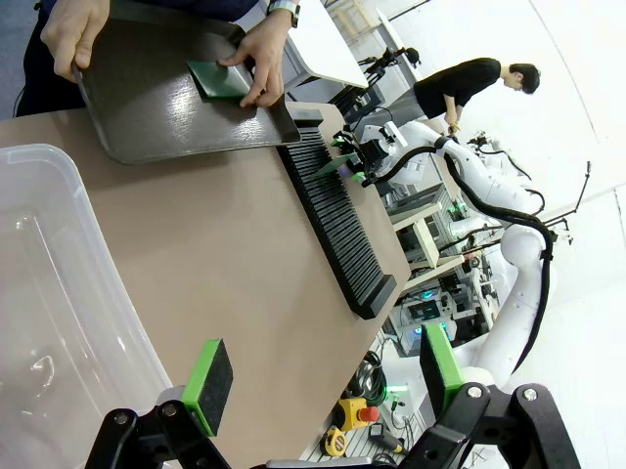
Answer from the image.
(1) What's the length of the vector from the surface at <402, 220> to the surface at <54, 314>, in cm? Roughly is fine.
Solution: 205
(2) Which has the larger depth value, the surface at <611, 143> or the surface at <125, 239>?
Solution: surface at <611, 143>
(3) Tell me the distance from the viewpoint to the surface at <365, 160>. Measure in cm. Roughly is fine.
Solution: 87
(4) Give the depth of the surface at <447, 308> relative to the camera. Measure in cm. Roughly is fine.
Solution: 275
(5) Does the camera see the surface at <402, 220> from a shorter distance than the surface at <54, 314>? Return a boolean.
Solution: false
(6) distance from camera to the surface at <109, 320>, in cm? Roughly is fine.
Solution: 29
